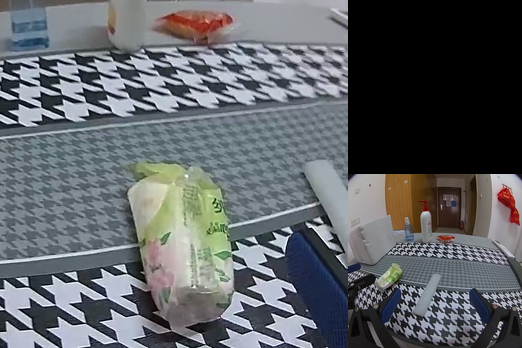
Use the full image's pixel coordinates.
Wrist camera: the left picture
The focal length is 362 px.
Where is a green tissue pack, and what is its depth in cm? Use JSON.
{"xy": [185, 239], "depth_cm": 14.9}
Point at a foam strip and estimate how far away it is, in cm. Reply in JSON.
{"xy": [347, 225], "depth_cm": 18.2}
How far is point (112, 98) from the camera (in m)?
0.294
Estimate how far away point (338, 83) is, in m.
0.344
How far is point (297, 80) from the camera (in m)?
0.341
